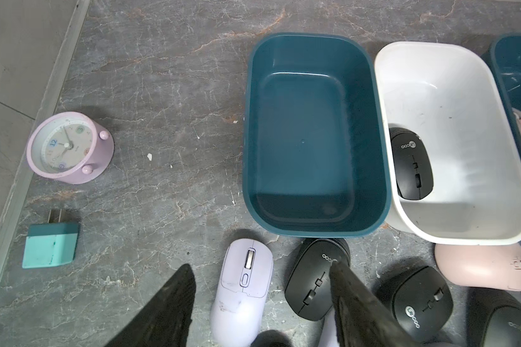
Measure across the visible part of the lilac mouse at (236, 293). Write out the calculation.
Actual size ≈ 5.5 cm
Opposite edges: (217, 289), (265, 300)
Size in pixels = √((265 − 217)² + (300 − 289)²) = 49 px
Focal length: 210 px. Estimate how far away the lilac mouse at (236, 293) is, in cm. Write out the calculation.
Depth = focal length × actual size / size in pixels = 210 × 5.5 / 49 = 23.6 cm
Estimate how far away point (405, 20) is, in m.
0.391
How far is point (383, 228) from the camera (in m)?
0.286
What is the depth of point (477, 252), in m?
0.252
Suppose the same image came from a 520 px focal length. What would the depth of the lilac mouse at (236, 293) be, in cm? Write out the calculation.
Depth = focal length × actual size / size in pixels = 520 × 5.5 / 49 = 58.4 cm
